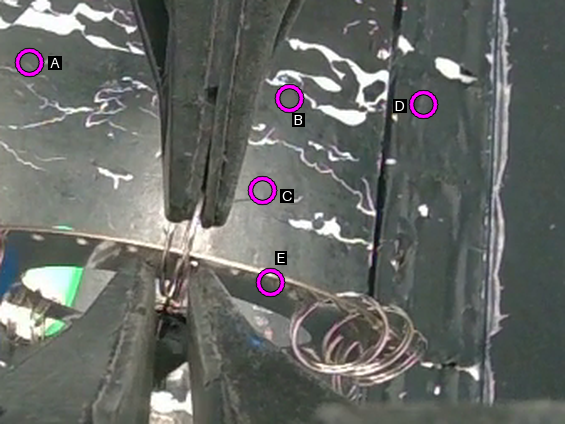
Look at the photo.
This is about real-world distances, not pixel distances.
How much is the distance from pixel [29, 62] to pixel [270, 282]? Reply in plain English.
The direct distance between pixel [29, 62] and pixel [270, 282] works out to 5.9 inches.

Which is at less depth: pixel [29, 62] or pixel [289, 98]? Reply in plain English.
Pixel [29, 62] and pixel [289, 98] differ in depth, and the closer of them is pixel [29, 62].

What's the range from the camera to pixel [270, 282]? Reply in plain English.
The z-distance from the camera to pixel [270, 282] is 13.3 inches.

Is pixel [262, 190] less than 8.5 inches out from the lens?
No.

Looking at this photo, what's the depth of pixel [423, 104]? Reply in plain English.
From where the picture was taken, pixel [423, 104] is about 16.2 inches away.

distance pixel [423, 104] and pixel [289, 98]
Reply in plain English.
From pixel [423, 104] to pixel [289, 98] it is 3.2 inches.

